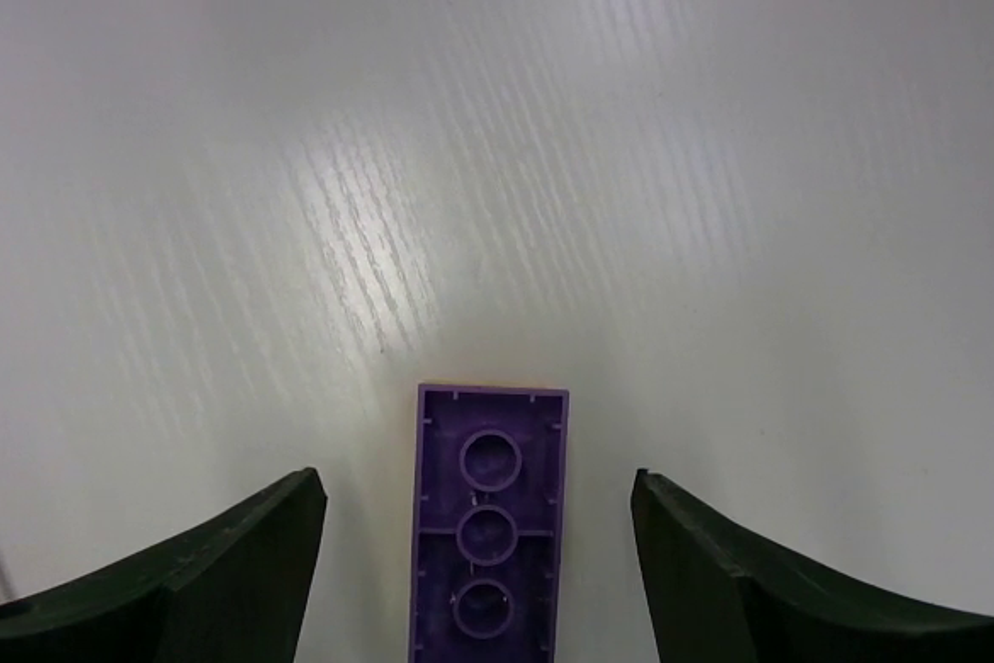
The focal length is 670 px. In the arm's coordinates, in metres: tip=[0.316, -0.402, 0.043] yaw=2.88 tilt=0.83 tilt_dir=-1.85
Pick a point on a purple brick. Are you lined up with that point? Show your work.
Purple brick: pixel (490, 442)
Where the gripper would land if it went straight down: (475, 491)
Gap right in the image ≈ 0.003 m
Gap up in the image ≈ 0.011 m
Image right, in the arm's axes = (cos(yaw), sin(yaw)) = (cos(2.88), sin(2.88)) = (-0.966, 0.259)
Image up, in the arm's axes = (-sin(yaw), cos(yaw)) = (-0.259, -0.966)
Move = gap right × image right + gap up × image up = 0.003 × (-0.966, 0.259) + 0.011 × (-0.259, -0.966) = (-0.006, -0.010) m
New position = tip + move = (0.316, -0.402) + (-0.006, -0.010) = (0.310, -0.412) m
Distance to move = √((-0.006)² + (-0.010)²) = 0.012 m
Lined up (within 0.02 m)? 0.012 < 0.02, so yes
